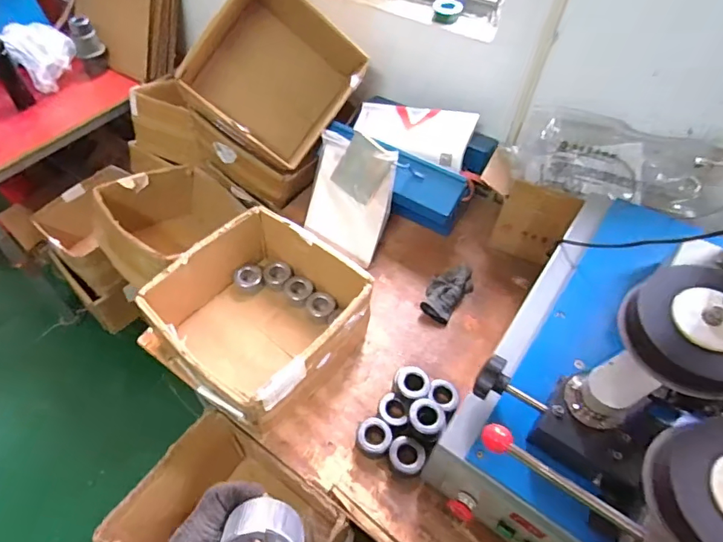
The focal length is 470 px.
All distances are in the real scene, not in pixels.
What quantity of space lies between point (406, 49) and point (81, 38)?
1049mm

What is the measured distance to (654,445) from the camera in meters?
0.488

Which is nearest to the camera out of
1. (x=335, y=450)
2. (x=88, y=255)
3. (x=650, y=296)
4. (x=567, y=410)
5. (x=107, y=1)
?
(x=650, y=296)

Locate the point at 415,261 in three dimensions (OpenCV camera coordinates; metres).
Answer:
(0.127, -0.023, 1.152)

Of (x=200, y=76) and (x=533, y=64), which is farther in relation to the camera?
(x=200, y=76)

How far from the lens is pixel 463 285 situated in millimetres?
1056

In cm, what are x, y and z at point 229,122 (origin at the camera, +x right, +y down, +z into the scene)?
(-28.7, -32.2, 99.0)

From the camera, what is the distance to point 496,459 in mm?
653

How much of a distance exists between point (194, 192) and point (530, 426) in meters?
1.098

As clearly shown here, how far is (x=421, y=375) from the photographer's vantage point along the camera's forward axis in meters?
0.864

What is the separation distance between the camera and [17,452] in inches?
55.26

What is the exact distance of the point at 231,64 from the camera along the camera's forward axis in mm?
1131

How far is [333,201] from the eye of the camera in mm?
1070

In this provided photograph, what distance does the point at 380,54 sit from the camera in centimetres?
115.0

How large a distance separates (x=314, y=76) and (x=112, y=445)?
1.272 m

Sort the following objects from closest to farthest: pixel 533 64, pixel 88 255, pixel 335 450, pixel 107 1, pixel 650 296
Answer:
1. pixel 650 296
2. pixel 335 450
3. pixel 533 64
4. pixel 88 255
5. pixel 107 1

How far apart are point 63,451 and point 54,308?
1.882 feet

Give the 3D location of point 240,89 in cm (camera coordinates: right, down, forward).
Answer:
(-30.8, -46.0, 116.0)

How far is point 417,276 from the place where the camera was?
3.561ft

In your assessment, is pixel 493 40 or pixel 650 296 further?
pixel 493 40

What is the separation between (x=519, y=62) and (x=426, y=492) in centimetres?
84.8

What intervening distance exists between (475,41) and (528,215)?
15.18 inches

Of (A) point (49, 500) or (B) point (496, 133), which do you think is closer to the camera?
(B) point (496, 133)
